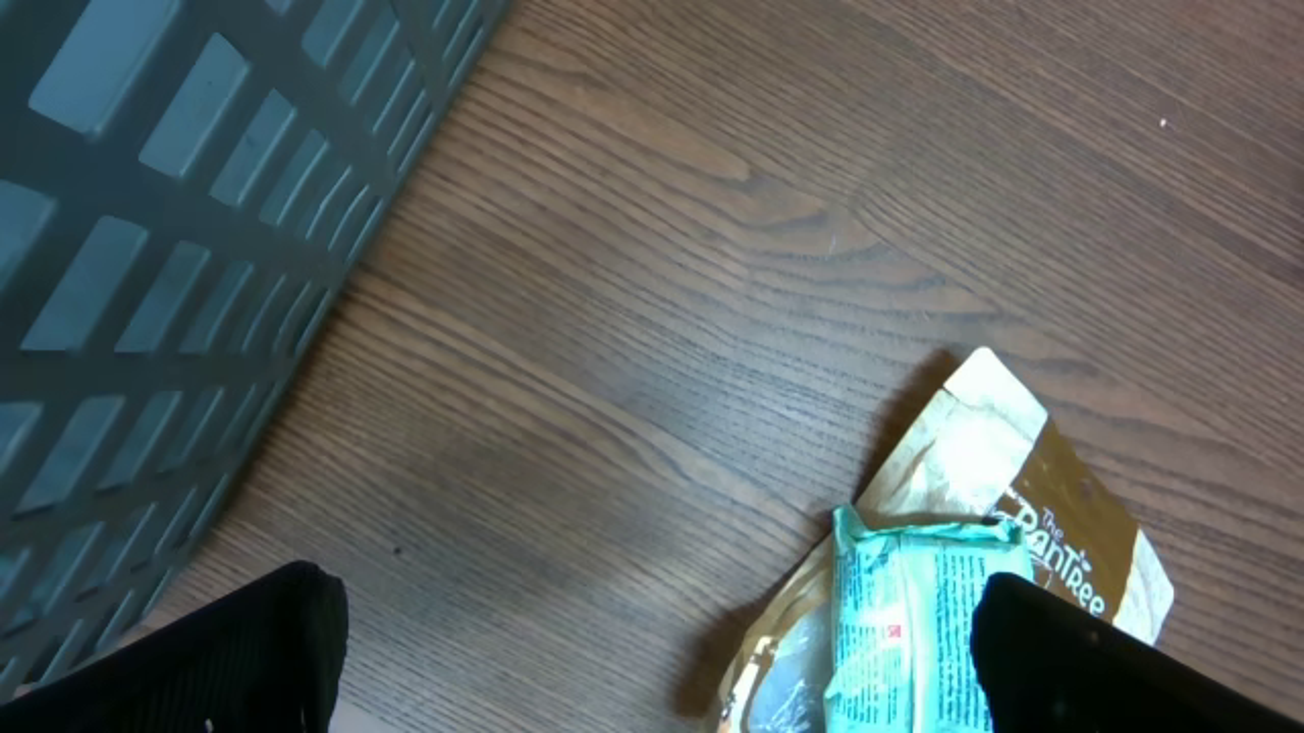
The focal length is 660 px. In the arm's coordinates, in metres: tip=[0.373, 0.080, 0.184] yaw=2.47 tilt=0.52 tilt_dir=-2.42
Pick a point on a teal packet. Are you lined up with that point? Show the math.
Teal packet: at (911, 571)
Where the gripper would land: (607, 469)
Offset right in the picture ≈ 0.114 m
Offset up in the picture ≈ -0.034 m
Picture right, in the arm's axes = (cos(yaw), sin(yaw)) = (cos(2.47), sin(2.47)) = (-0.783, 0.622)
Picture up, in the arm's axes = (-sin(yaw), cos(yaw)) = (-0.622, -0.783)
Move = offset right × picture right + offset up × picture up = 0.114 × (-0.783, 0.622) + (-0.034) × (-0.622, -0.783) = (-0.068, 0.098) m
Goal = tip + move = (0.373, 0.080) + (-0.068, 0.098) = (0.305, 0.178) m
Distance to move = √((-0.068)² + 0.098²) = 0.119 m
Lined up (within 0.02 m)? 0.119 ≥ 0.02, so no
